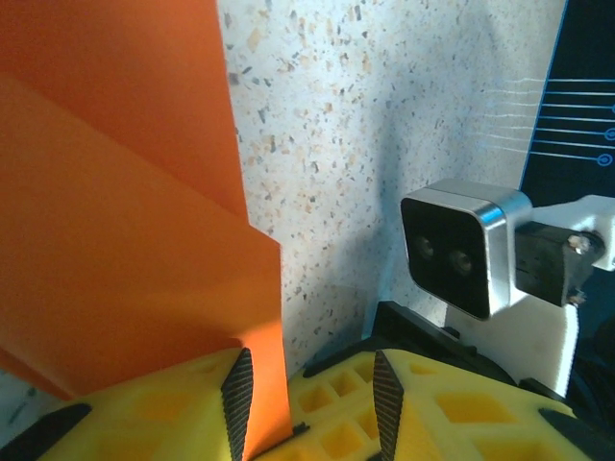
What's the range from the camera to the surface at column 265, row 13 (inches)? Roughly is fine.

Along the camera's viewing axis, the surface at column 265, row 13 is 4 inches out.

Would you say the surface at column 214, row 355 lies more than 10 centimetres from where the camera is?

no

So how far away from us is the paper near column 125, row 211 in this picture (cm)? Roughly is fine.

Relative to the camera, the paper near column 125, row 211 sits at a depth of 6 centimetres.

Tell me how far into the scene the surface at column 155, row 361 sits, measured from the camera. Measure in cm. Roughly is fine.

The depth of the surface at column 155, row 361 is 7 centimetres.

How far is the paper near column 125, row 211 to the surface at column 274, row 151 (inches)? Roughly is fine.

A straight line from the paper near column 125, row 211 to the surface at column 274, row 151 would be 2 inches long.

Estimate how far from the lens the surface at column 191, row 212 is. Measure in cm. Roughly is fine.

In this image, the depth of the surface at column 191, row 212 is roughly 7 centimetres.

